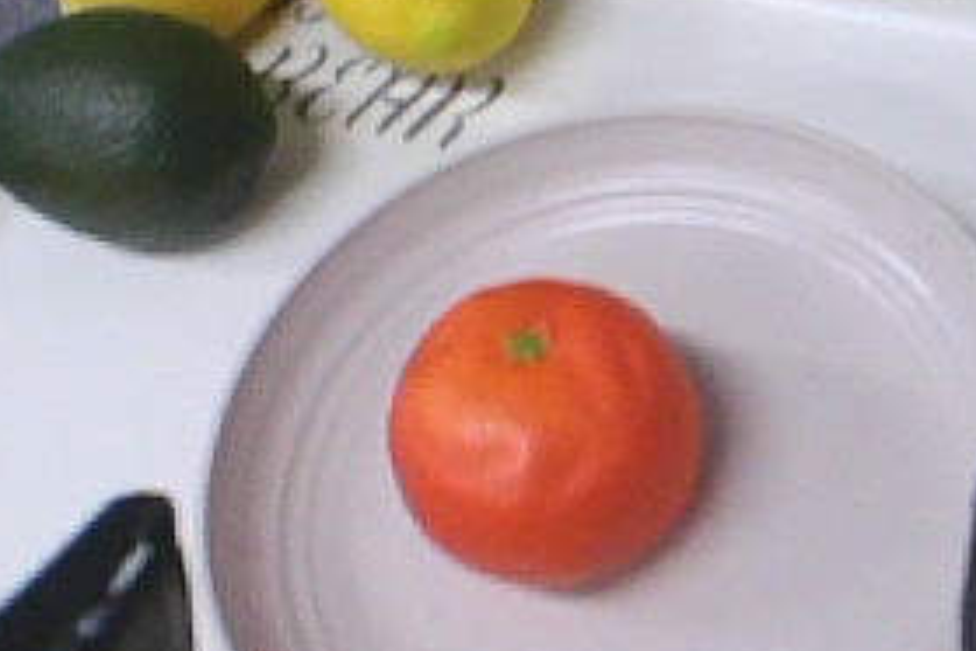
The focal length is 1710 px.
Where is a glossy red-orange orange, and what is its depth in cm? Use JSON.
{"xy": [547, 425], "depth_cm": 36.3}
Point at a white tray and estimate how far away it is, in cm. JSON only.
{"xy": [26, 372], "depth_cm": 48.3}
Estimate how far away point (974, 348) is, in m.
0.416
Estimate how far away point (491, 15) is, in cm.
49.6
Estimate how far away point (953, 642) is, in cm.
37.1
